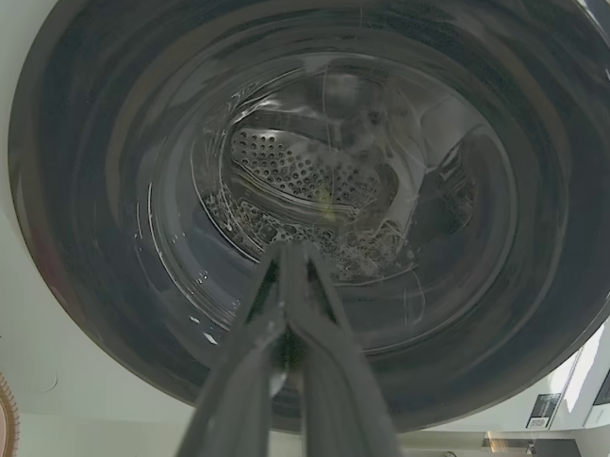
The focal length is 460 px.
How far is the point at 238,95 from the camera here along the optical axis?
0.354 meters

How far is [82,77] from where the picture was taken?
0.317 m

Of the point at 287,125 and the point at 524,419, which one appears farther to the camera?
the point at 524,419

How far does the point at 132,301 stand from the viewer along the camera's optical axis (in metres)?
0.430

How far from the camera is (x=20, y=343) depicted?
511 millimetres

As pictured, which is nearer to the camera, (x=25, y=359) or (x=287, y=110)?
(x=287, y=110)

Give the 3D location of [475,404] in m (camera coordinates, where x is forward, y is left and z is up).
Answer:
(0.452, -0.168, -0.173)

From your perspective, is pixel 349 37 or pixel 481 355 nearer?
pixel 349 37

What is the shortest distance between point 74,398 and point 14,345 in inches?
4.07

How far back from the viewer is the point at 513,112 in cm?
32.3

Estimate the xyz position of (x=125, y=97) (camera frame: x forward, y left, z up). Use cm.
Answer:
(33.1, 13.0, 9.6)

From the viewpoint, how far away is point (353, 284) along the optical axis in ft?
1.511

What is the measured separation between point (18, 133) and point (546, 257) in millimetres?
422

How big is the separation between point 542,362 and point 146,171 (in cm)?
38.4

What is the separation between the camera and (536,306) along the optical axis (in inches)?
15.59

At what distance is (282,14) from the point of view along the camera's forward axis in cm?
30.1

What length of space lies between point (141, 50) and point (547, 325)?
390 mm

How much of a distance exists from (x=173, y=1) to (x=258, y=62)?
70mm

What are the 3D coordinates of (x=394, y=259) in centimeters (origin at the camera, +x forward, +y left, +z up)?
(43.8, -8.5, -2.9)

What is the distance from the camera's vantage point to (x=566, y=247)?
1.188 feet

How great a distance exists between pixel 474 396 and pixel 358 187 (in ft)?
0.779
